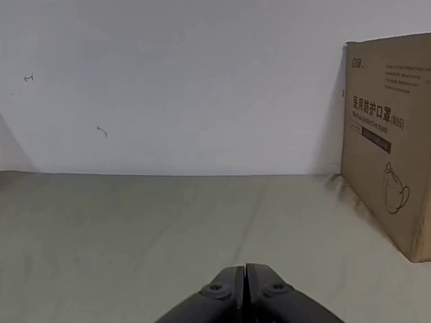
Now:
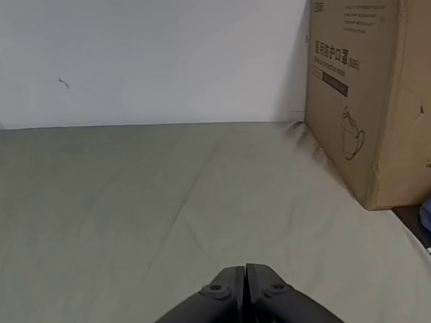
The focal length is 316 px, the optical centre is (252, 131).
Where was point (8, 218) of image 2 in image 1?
[53, 267]
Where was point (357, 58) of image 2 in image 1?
[401, 116]
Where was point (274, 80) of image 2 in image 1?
[312, 134]
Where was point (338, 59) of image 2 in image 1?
[379, 116]
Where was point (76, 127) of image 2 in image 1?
[113, 174]
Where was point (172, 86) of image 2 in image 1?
[211, 138]
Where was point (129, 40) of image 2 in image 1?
[170, 91]
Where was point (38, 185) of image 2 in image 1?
[81, 234]
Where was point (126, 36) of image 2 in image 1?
[167, 87]
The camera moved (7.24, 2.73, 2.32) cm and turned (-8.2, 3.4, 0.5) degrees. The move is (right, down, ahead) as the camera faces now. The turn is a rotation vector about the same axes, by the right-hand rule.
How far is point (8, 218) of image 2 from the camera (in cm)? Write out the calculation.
Match in image 1: (53, 267)
Lens distortion: too large to triangulate
Estimated depth ≈ 54.5 cm
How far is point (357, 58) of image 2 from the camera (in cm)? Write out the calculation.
Match in image 1: (401, 116)
Lens distortion: too large to triangulate
Estimated depth ≈ 68.5 cm
